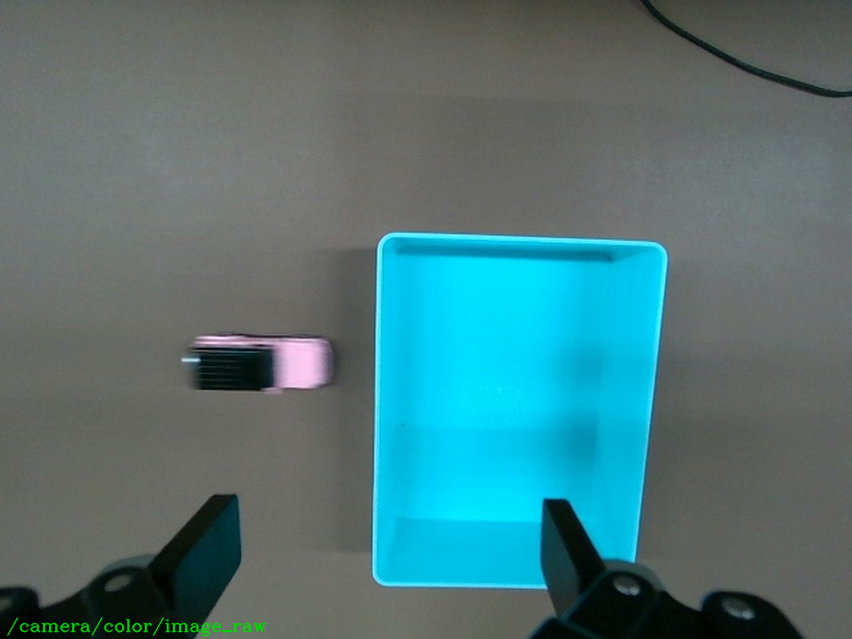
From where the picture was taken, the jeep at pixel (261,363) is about 464 mm away.
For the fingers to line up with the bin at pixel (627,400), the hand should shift 197 mm right.
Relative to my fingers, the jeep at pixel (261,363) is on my left.
